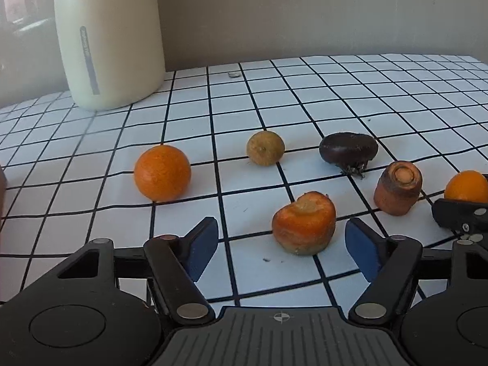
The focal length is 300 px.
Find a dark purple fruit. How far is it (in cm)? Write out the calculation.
Pixel: (348, 148)
Endpoints: (327, 136), (368, 161)
Apparent size = √((368 - 327)² + (161 - 136)²) = 48 px
True size ≈ 3.7 cm
Distance from the camera = focal length · true size / apparent size = 300 · 3.7 / 48 = 23.1 cm
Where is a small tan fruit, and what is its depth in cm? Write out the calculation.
Pixel: (265, 147)
Endpoints: (248, 140), (282, 157)
Apparent size = √((282 - 248)² + (157 - 140)²) = 38 px
True size ≈ 2.8 cm
Distance from the camera = focal length · true size / apparent size = 300 · 2.8 / 38 = 22.1 cm
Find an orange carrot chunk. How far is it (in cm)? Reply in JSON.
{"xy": [303, 222], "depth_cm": 16.0}
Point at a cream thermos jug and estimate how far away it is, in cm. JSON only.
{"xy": [108, 4], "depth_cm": 25.8}
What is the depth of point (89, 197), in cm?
20.1
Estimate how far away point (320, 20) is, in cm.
46.1
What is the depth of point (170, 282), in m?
0.07
